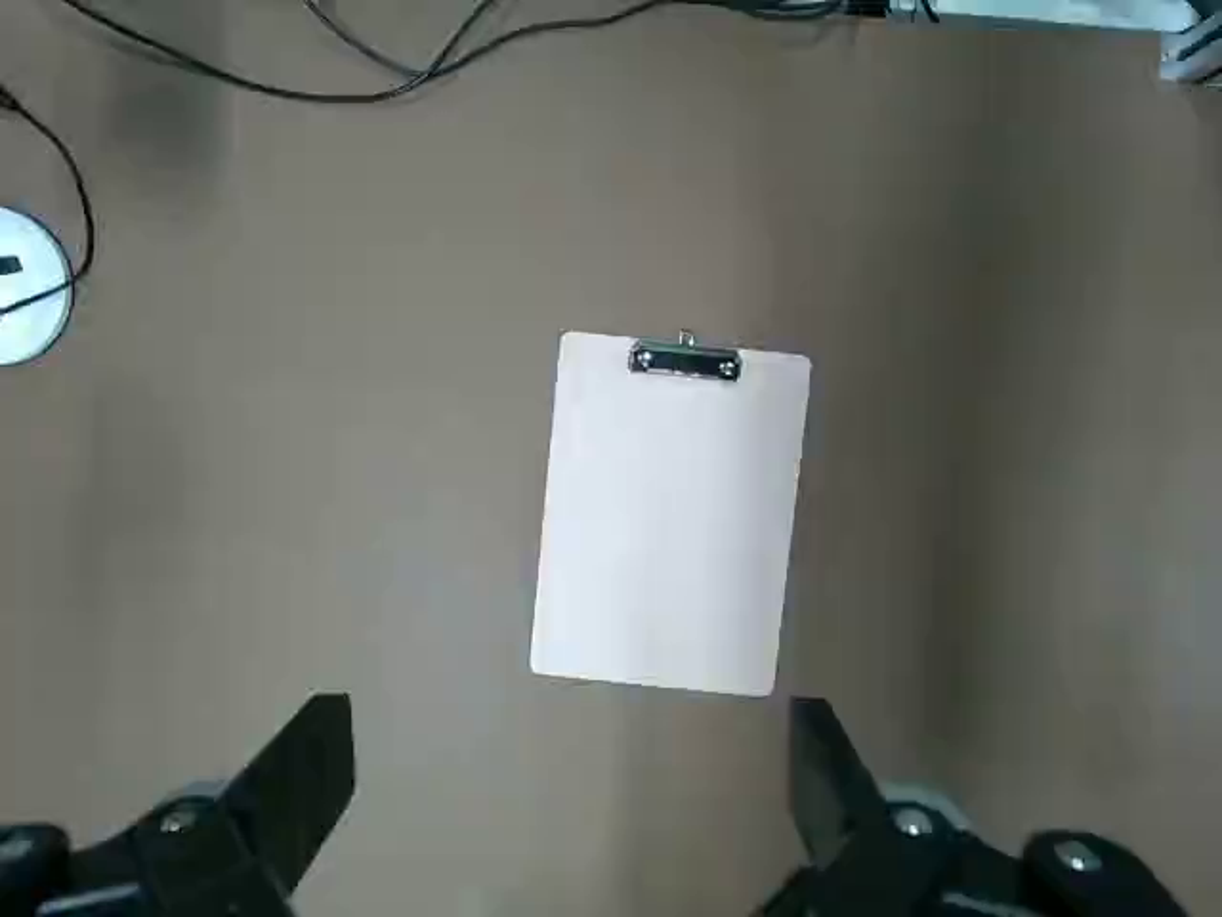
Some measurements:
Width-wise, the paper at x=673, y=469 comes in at 22.1 centimeters.
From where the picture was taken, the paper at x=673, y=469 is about 66.5 centimeters away.
